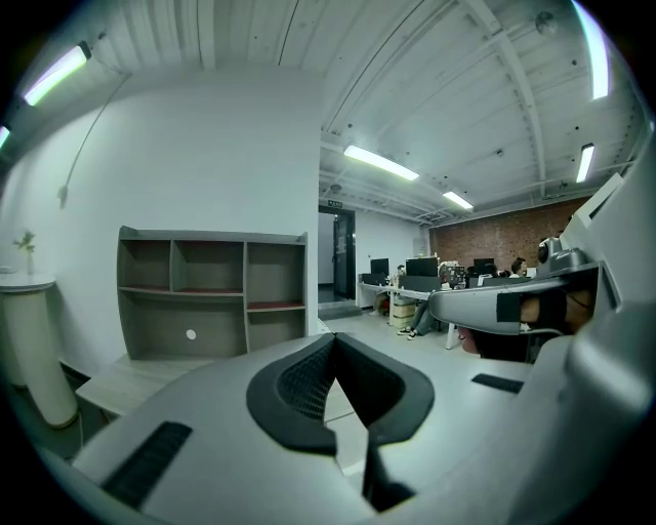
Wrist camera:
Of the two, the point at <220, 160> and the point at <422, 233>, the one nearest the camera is the point at <220, 160>.
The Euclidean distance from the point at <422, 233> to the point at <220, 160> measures 18.6 ft.
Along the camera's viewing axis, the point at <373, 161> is 5.3 ft out.
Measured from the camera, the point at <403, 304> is 8.7 ft away.
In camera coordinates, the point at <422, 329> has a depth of 7.2 ft.
